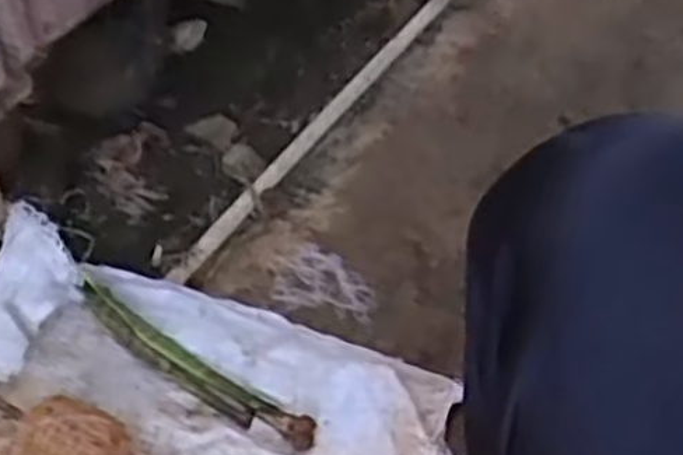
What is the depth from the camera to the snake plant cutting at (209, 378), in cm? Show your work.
Edge pixels: (84, 299), (313, 447)
Physical span parallel to the image plane ≈ 26.9 cm
Span in pixels = √((313 - 84)² + (447 - 299)²) = 273 px
Focal length ≈ 1000 px
Distance from the camera = focal length × physical span / span in pixels = 1000 × 26.9 / 273 = 98.5 cm
